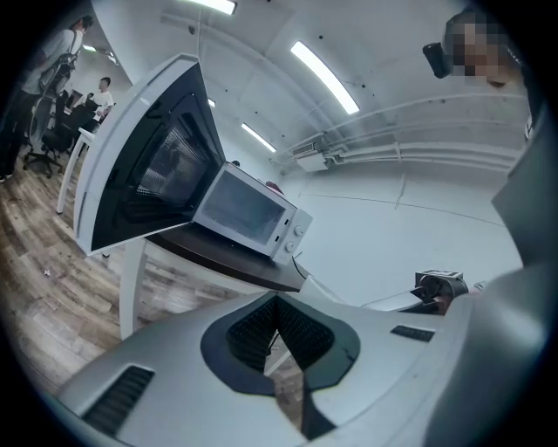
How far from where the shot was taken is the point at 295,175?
438.7 centimetres

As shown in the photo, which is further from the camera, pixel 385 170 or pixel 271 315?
pixel 385 170

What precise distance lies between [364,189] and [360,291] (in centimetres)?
180.8

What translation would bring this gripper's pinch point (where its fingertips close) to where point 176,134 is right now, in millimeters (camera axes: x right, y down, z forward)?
(-151, -181, 26)

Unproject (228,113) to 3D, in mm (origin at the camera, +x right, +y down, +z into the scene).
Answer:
(-1518, -3429, 3185)

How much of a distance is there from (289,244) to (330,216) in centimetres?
226.5

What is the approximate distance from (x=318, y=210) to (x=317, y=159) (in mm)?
1278

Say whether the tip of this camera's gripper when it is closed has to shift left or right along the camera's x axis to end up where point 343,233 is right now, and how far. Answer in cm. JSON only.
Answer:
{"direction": "right", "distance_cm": 112.1}

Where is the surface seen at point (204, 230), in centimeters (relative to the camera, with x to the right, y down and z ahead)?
(-26.5, 1.9, 43.6)

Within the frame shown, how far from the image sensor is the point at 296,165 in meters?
4.30

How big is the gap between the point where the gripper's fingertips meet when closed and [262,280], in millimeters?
259

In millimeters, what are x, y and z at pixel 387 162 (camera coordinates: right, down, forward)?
(2139, -1215, 2007)

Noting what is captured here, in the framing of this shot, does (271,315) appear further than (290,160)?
No

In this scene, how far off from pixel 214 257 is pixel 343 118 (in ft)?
10.39

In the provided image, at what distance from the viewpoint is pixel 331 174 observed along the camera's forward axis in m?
3.08

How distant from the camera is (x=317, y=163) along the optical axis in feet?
10.13

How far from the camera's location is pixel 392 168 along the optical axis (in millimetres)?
1886

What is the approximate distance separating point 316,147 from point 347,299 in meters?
3.05

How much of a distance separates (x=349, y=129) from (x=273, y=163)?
3.01 m

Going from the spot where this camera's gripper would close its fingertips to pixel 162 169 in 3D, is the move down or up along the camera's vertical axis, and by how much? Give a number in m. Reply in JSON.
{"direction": "up", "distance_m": 0.138}

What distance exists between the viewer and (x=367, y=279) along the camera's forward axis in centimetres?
152.9

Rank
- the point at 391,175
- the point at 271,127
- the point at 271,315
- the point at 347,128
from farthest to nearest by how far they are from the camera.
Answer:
1. the point at 271,127
2. the point at 347,128
3. the point at 391,175
4. the point at 271,315

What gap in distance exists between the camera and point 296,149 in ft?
10.67

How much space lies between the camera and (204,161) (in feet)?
0.93

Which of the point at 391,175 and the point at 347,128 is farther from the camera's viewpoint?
the point at 347,128

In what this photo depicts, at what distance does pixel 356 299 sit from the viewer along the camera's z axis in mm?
1513

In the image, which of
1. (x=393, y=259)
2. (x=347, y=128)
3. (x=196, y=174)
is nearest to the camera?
(x=196, y=174)
